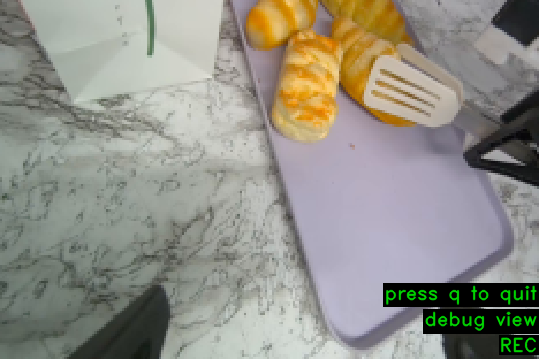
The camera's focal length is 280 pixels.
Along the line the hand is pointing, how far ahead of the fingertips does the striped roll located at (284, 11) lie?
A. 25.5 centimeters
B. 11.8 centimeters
A. 25.5 centimeters
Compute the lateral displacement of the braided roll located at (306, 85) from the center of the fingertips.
right 0.8 centimeters
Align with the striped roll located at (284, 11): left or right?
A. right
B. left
B. left
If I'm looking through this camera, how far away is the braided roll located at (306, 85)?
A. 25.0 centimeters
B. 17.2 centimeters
A. 25.0 centimeters
